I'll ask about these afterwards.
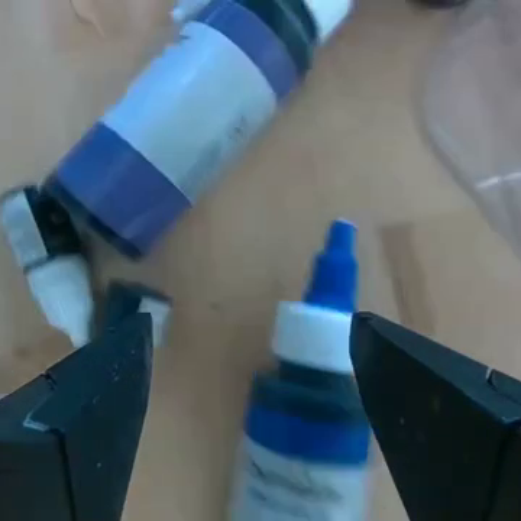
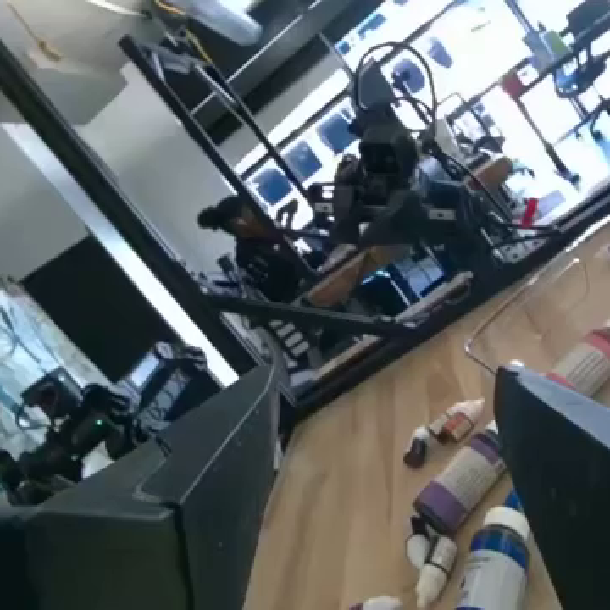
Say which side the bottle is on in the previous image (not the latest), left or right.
Left
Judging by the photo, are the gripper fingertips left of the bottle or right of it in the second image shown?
Left
